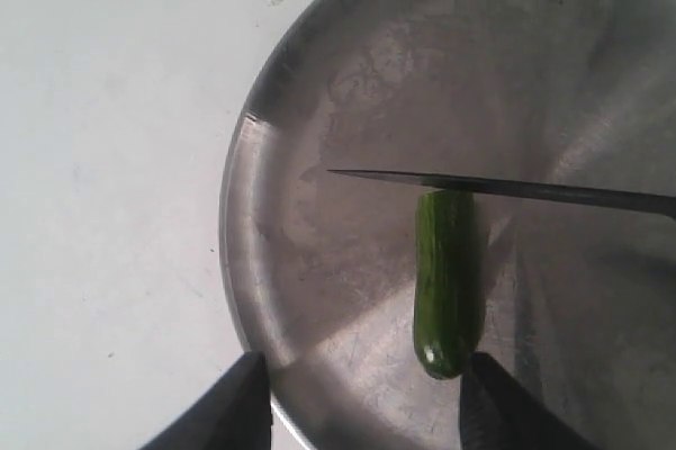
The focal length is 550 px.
If I add a logo on one half, which half keeps it off the vegetable near column 448, row 289, left or right?
Left.

Should a planner that only sees the left half of the picture be able to grasp the plate near column 593, row 95?
No.

Would the centre of the photo get closer to the vegetable near column 448, row 289 if the vegetable near column 448, row 289 were nudged slightly rightward?
No.

